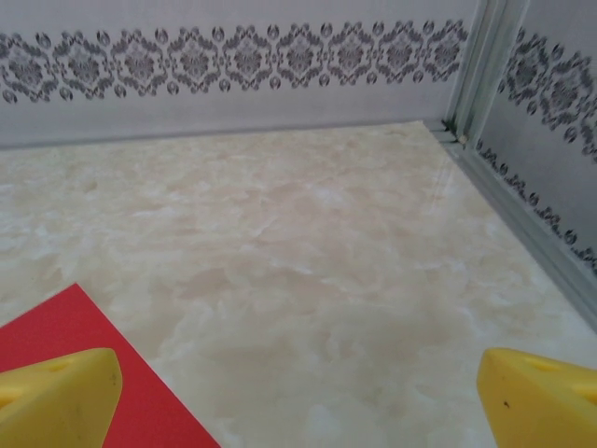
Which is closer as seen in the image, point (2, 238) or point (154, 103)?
point (2, 238)

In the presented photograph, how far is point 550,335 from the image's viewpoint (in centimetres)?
23.6

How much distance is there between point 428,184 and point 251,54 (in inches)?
9.33

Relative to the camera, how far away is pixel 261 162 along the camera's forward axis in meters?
0.37

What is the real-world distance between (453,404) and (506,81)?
36.2cm

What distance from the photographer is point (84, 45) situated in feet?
1.24

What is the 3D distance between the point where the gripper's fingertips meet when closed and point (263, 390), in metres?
0.13

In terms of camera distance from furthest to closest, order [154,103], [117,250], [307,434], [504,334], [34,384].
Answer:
[154,103]
[117,250]
[504,334]
[307,434]
[34,384]

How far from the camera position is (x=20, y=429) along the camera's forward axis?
0.205 feet

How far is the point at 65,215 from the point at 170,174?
9.5 centimetres

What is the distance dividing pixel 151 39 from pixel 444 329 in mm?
391

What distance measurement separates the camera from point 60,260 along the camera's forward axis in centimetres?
26.6

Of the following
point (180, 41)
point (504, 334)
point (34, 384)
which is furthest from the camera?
point (180, 41)

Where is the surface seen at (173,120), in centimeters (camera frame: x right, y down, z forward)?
(-15.1, -12.9, 43.8)

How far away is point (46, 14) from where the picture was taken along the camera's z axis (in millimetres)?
359

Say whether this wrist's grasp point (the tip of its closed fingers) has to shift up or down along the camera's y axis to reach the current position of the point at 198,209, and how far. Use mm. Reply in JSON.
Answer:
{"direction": "up", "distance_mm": 51}

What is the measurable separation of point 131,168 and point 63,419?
31.8 cm

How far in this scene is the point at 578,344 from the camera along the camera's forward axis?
0.23 metres

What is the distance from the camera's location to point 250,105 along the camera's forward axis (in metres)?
0.44

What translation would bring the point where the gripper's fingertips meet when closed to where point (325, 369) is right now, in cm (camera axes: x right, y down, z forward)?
(1.5, 4.7, 12.1)

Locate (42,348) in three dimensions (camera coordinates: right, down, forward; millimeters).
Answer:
(-154, 72, 218)

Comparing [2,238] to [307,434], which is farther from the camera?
[2,238]

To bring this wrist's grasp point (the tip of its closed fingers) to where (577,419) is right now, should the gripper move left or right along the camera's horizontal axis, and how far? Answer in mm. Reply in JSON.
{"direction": "right", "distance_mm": 47}

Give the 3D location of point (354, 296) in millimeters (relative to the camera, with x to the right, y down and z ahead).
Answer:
(38, 47, 253)

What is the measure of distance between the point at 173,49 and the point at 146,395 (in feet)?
1.13

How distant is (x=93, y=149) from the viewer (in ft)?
1.23
